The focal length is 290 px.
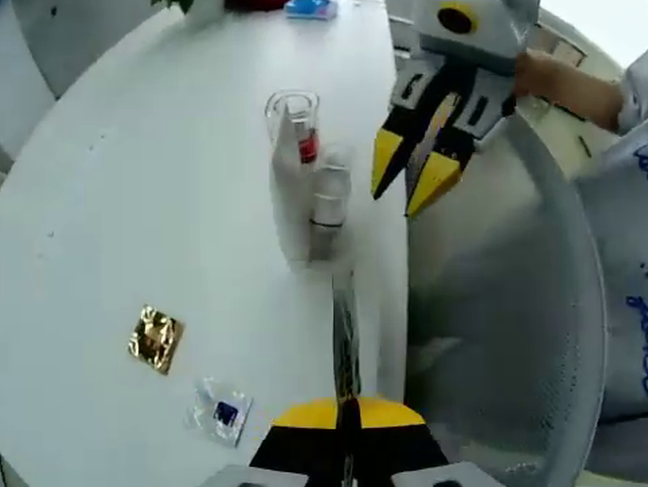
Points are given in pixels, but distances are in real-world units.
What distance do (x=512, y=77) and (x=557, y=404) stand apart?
0.24 metres

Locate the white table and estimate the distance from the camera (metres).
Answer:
(110, 214), 0.342 metres

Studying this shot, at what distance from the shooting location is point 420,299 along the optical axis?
30.7 cm

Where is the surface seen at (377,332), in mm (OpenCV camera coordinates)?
(54, 91, 277)

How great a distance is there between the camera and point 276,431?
0.243 feet

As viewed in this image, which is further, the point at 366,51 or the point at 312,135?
the point at 366,51

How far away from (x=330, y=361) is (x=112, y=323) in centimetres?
27.4

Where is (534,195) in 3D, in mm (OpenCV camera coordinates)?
(199, -52, 216)

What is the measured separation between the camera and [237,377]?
255 millimetres

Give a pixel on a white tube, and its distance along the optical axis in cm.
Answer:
(289,194), 17.3 cm

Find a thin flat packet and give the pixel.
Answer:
(343, 315)

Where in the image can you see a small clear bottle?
[330, 201]

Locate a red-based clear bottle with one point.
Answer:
(308, 150)

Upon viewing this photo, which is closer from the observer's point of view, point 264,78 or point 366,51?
point 264,78

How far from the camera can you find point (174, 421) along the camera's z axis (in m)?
0.23

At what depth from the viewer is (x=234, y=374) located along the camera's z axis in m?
0.26

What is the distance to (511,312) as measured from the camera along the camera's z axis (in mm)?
218

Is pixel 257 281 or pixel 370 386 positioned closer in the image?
pixel 370 386

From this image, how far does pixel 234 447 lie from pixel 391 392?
17.2cm

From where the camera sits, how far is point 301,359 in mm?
265

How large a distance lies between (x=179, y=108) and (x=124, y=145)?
12.4 centimetres

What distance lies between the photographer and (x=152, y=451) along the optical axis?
0.21m

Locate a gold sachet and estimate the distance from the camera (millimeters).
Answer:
(156,339), 268 millimeters
